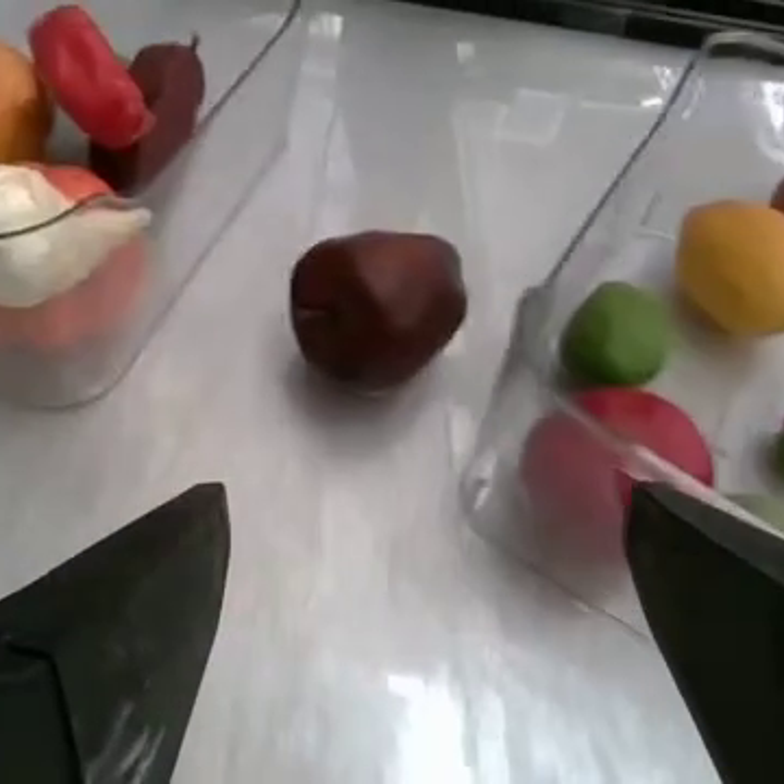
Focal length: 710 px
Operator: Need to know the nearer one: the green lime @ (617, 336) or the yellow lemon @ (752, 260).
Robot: green lime
